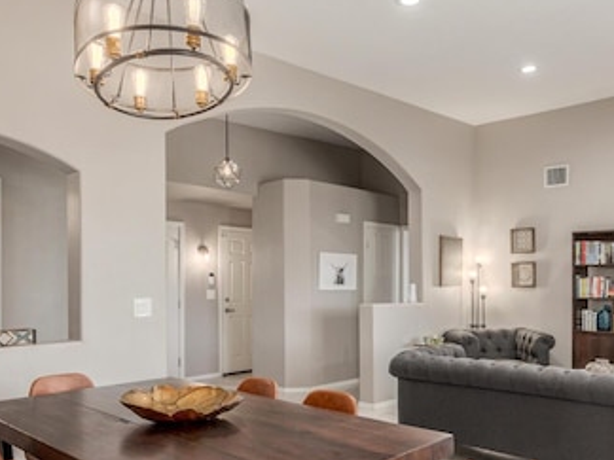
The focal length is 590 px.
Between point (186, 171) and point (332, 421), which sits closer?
point (332, 421)

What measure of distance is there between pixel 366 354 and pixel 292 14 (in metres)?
3.32

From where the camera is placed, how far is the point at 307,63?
5386 millimetres

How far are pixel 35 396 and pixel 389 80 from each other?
4200mm

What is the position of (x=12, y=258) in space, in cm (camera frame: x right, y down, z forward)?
(-254, 27, 552)

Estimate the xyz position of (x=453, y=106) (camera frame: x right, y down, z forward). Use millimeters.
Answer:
(1661, -1361, 6641)

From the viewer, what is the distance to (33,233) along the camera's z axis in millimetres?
5644

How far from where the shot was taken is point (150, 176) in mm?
4394

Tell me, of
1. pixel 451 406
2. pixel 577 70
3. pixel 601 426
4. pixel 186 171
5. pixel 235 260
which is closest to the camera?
pixel 601 426

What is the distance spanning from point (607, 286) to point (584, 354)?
75 centimetres

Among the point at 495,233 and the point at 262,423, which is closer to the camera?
the point at 262,423

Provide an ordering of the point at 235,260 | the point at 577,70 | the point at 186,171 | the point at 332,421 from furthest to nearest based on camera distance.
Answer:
the point at 235,260 > the point at 186,171 > the point at 577,70 > the point at 332,421

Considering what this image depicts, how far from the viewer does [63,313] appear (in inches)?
227

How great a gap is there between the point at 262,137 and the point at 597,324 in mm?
4516

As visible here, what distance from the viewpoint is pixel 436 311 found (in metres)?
6.67

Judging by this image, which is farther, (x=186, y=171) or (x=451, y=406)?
(x=186, y=171)

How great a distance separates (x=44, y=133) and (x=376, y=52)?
8.67 feet

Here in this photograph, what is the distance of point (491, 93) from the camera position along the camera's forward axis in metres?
6.12

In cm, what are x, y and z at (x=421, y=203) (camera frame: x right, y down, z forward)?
(130, -29, 659)

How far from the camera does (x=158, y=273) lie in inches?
171

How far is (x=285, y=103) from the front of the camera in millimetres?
5297

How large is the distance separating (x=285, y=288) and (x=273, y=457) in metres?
5.19

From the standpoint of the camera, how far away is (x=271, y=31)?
187 inches
